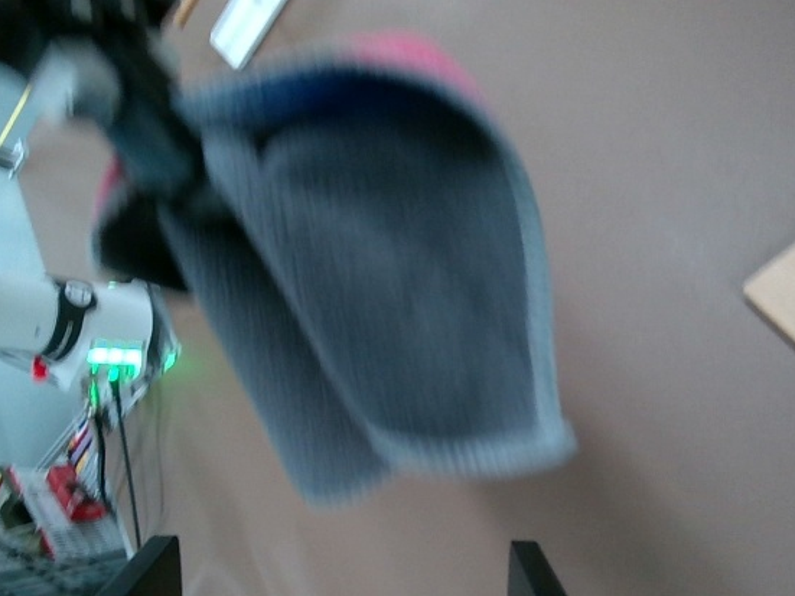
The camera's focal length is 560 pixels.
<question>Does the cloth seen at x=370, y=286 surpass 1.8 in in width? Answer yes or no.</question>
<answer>yes</answer>
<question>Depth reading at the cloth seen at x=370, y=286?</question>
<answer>~6.7 in</answer>
